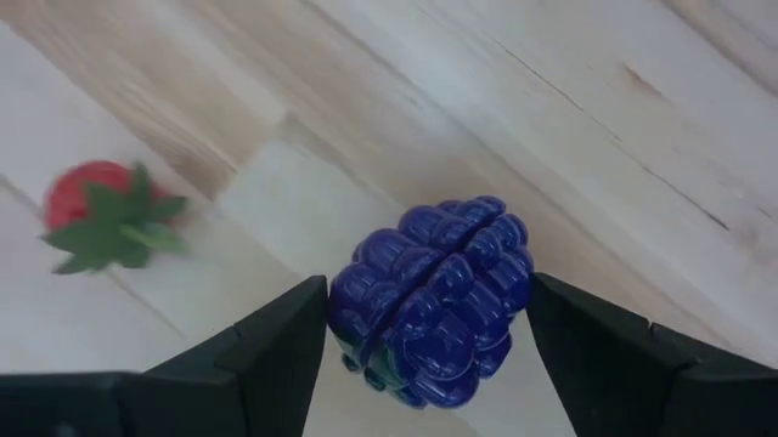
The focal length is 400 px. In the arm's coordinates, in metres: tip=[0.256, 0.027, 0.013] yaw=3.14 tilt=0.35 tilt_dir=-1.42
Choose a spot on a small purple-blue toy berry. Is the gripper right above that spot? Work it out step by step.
Small purple-blue toy berry: pixel (430, 293)
Going straight down, the gripper lands at: (429, 287)
Error right in the picture ≈ -0.001 m
Error up in the picture ≈ 0.002 m
Picture right, in the arm's axes = (cos(yaw), sin(yaw)) = (cos(3.14), sin(3.14)) = (-1.000, 0.002)
Picture up, in the arm's axes = (-sin(yaw), cos(yaw)) = (-0.002, -1.000)
Move = error right × picture right + error up × picture up = -0.001 × (-1.000, 0.002) + 0.002 × (-0.002, -1.000) = (0.001, -0.002) m
Goal = tip + move = (0.256, 0.027) + (0.001, -0.002) = (0.257, 0.025) m
Length of the move = √(0.001² + (-0.002)²) = 0.002 m
Lined up (within 0.02 m)? 0.002 < 0.02, so yes
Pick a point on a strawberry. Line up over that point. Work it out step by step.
Strawberry: pixel (110, 210)
Going straight down, the gripper lands at: (429, 287)
Error right in the picture ≈ -0.093 m
Error up in the picture ≈ 0.022 m
Picture right, in the arm's axes = (cos(yaw), sin(yaw)) = (cos(3.14), sin(3.14)) = (-1.000, 0.002)
Picture up, in the arm's axes = (-sin(yaw), cos(yaw)) = (-0.002, -1.000)
Move = error right × picture right + error up × picture up = -0.093 × (-1.000, 0.002) + 0.022 × (-0.002, -1.000) = (0.093, -0.022) m
Goal = tip + move = (0.256, 0.027) + (0.093, -0.022) = (0.349, 0.005) m
Length of the move = √(0.093² + (-0.022)²) = 0.096 m
Lined up before moving (within 0.02 m)? 0.096 ≥ 0.02, so no
